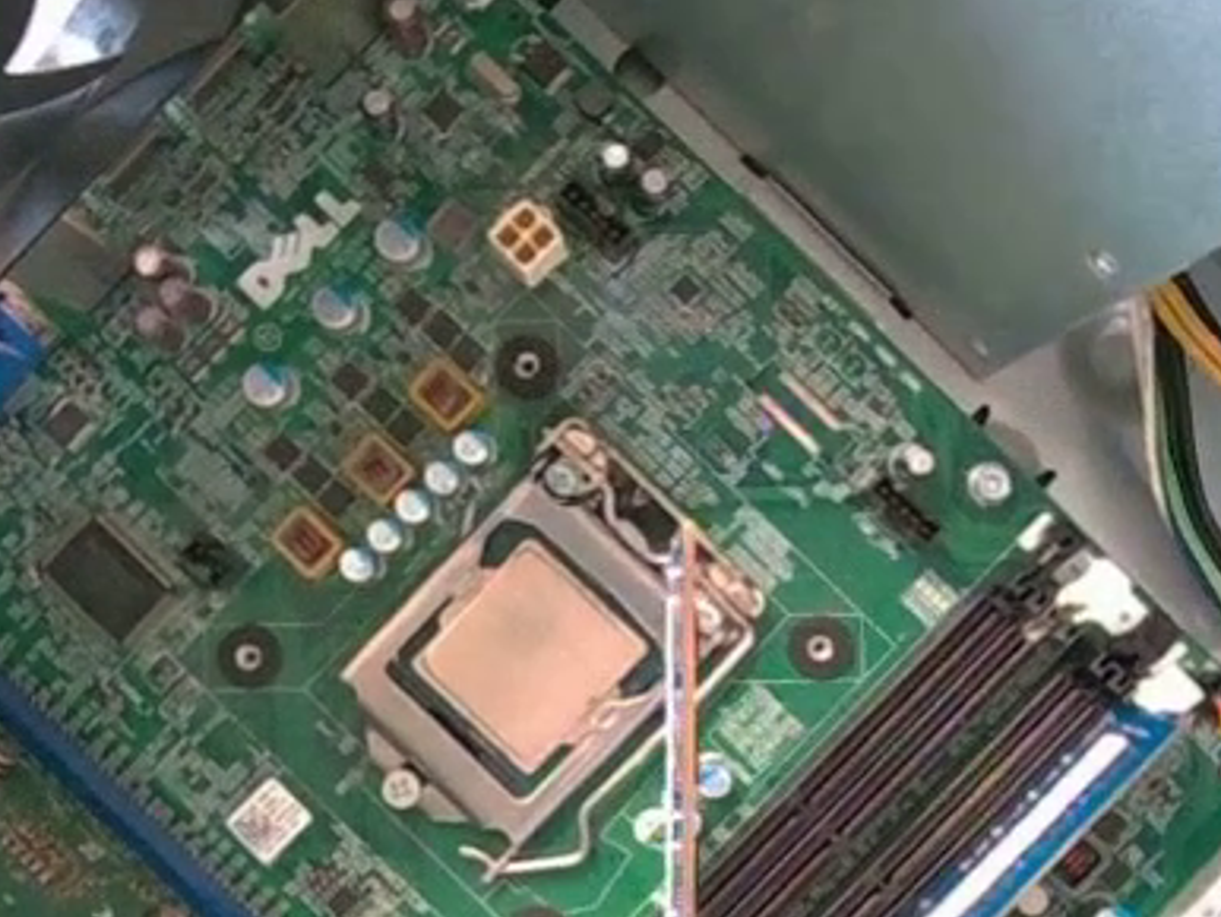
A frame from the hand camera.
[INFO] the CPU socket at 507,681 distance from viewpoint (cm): 23
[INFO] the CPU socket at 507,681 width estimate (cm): 5
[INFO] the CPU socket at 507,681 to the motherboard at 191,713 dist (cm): 6
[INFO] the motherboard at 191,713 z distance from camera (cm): 23
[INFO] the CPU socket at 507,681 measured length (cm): 7
